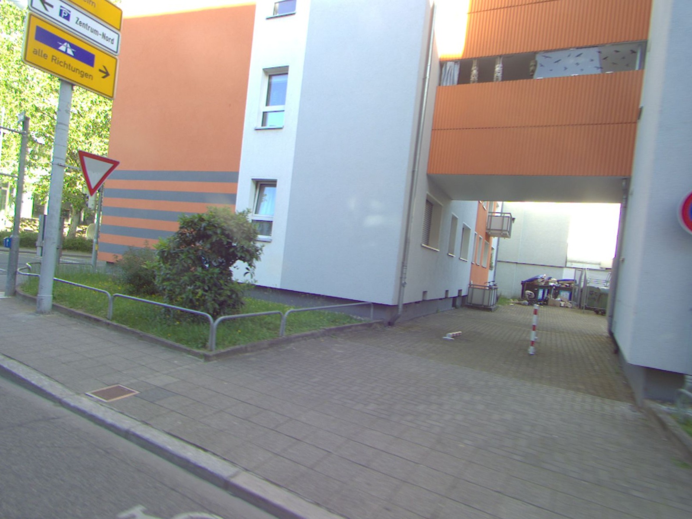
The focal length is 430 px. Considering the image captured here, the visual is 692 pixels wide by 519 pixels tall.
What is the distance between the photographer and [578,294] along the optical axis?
26.6 m

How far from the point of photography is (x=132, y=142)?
42.7 ft

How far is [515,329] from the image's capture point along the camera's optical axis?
12.3 meters

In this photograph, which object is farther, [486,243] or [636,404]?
[486,243]

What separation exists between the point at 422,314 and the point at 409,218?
13.1 feet

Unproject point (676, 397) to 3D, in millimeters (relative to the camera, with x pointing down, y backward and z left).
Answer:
(1551, -5129, -3850)

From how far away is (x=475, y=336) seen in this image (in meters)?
9.91

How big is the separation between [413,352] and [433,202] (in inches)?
252

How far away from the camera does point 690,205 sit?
4919mm

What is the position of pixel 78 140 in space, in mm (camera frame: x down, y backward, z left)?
(-6947, -25293, 16211)

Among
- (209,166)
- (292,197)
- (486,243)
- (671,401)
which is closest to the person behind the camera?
(671,401)

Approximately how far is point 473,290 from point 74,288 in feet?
51.0

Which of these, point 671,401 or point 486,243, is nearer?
point 671,401

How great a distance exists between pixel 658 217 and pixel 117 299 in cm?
810

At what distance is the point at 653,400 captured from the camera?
521 cm

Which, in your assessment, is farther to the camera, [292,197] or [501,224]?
[501,224]

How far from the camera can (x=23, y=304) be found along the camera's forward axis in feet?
25.0

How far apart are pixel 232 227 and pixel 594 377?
20.3 ft

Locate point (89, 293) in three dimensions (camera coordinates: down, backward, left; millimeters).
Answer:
(626, -7807, 4841)

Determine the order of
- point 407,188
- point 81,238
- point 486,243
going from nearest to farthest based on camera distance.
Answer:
1. point 407,188
2. point 486,243
3. point 81,238

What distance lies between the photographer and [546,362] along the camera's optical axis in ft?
25.1

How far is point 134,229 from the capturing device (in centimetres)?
1283

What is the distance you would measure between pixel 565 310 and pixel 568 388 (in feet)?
67.1
